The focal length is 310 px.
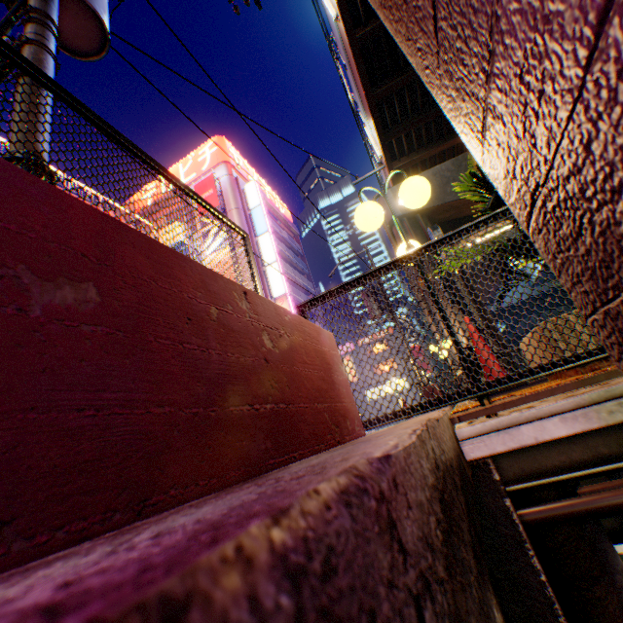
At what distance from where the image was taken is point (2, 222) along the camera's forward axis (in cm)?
61

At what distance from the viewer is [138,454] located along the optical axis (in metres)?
0.66

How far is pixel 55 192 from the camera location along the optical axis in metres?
0.74

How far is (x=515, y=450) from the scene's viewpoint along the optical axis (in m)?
2.16

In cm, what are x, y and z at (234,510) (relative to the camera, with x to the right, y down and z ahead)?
(-7, 17, 27)

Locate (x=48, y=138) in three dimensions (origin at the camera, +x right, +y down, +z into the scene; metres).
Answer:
(-1.87, -1.23, 2.21)

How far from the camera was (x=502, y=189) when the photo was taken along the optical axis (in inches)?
53.1

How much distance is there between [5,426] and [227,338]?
665 millimetres

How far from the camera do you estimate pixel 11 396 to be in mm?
512

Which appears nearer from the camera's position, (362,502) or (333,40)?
(362,502)

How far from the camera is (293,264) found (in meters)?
39.5

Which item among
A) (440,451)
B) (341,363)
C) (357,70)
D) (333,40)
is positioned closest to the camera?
(440,451)

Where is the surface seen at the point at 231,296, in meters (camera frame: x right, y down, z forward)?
(-0.33, -0.06, 1.27)

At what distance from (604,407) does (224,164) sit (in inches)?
1420

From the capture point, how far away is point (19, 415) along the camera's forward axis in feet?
1.68

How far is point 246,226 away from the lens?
29797 millimetres

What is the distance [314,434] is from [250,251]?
1.95 meters

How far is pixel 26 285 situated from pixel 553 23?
1243 millimetres

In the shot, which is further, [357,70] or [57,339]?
[357,70]

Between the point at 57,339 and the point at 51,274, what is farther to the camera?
the point at 51,274

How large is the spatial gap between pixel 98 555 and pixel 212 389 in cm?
71

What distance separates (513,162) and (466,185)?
248 centimetres

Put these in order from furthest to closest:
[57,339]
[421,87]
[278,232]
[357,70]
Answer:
[278,232] > [421,87] > [357,70] > [57,339]
